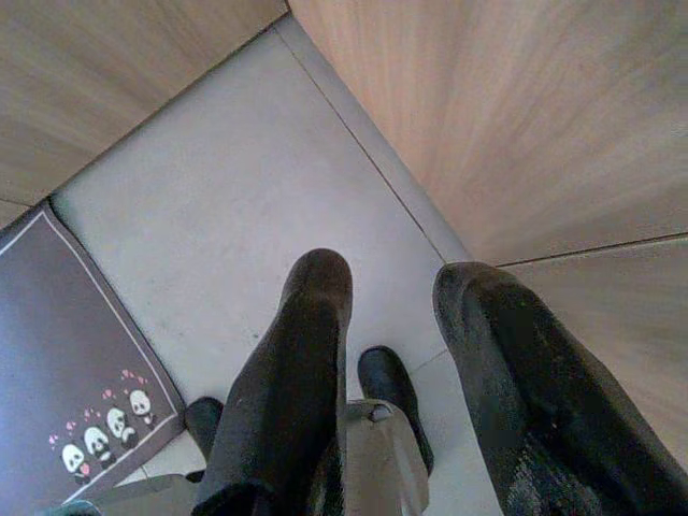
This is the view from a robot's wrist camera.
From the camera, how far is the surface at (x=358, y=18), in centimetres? About 36.1 centimetres
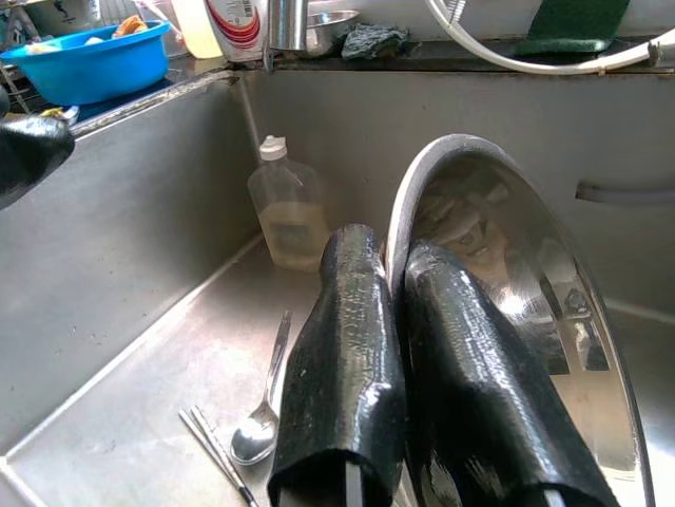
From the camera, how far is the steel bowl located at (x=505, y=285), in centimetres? About 18.6 centimetres
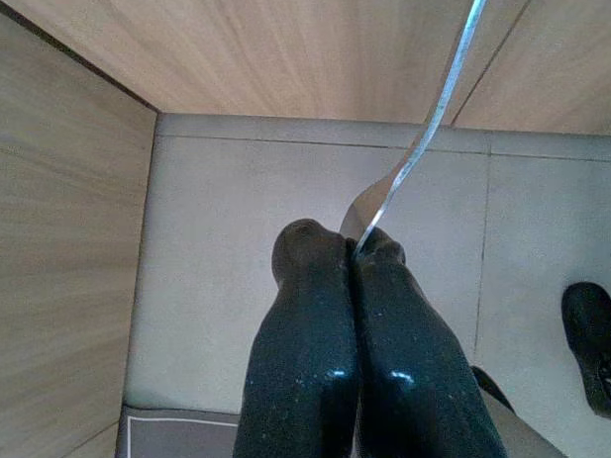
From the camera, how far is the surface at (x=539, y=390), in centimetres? About 60.5 centimetres
